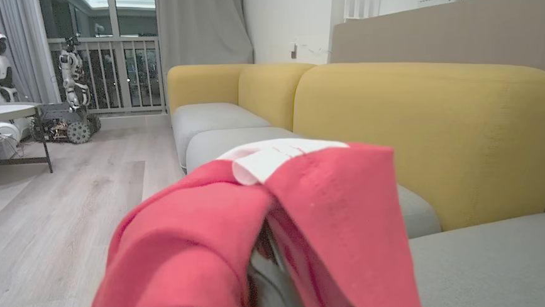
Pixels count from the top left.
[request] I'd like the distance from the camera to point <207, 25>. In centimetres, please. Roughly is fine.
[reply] 346 centimetres
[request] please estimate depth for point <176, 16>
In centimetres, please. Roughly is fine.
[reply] 339 centimetres
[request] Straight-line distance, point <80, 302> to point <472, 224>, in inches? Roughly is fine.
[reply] 45 inches
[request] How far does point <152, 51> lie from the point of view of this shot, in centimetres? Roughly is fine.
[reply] 365 centimetres
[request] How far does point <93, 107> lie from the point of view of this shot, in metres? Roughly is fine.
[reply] 3.47 metres
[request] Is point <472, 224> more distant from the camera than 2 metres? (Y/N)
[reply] N
